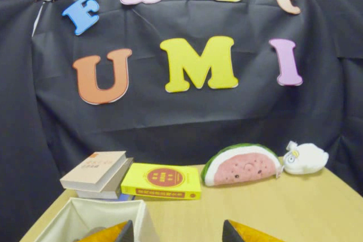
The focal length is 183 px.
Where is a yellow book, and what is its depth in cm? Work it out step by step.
Location: (162, 181)
Edges: (123, 178), (200, 184)
Span in pixels = √((200 - 123)² + (184 - 178)²) = 77 px
Real span ≈ 26.3 cm
Depth = focal length × real span / span in pixels = 183 × 26.3 / 77 = 62.5 cm
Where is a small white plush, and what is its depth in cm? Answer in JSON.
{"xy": [305, 157], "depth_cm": 58.6}
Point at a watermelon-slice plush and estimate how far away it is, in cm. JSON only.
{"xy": [242, 165], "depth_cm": 60.1}
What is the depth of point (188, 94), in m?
0.85
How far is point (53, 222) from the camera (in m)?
0.27
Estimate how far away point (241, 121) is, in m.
0.87
